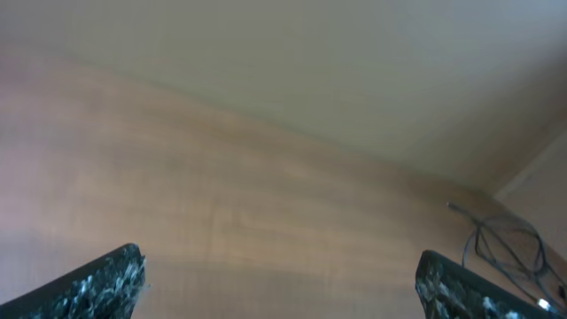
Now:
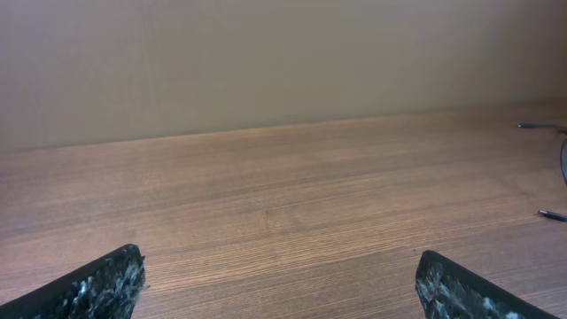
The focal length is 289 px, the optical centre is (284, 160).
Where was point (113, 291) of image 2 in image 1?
on the gripper
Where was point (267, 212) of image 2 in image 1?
[215, 202]
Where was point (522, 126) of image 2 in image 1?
[449, 204]
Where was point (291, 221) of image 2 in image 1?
[235, 219]
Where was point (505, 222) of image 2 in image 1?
[407, 281]
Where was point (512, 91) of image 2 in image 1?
[450, 174]
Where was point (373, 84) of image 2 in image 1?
[347, 122]
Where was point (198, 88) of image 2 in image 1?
[190, 58]
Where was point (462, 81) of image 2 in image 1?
[417, 150]
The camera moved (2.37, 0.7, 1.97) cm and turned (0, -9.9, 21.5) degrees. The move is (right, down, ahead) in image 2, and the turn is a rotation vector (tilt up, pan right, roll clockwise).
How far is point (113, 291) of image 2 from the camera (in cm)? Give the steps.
In image 1: it moves with the camera, so can't triangulate
Depth ≈ 8.0 cm
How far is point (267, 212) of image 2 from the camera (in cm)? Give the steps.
In image 1: (215, 202)
Lens distortion: small
Without the rotation = (215, 202) rotated by (0, 9.9, -21.5) degrees = (285, 214)
Disparity in x = 285 − 267 = 18 px
Pixels from centre = 285 − 284 = 1 px
Depth = (focal length × move right − pixels from centre × move ahead) ÷ disparity = (289 × 2.37 − 1 × 1.97) ÷ 18 = (684.93 − 1.97) ÷ 18 = 682.96 ÷ 18 = 37.9 cm
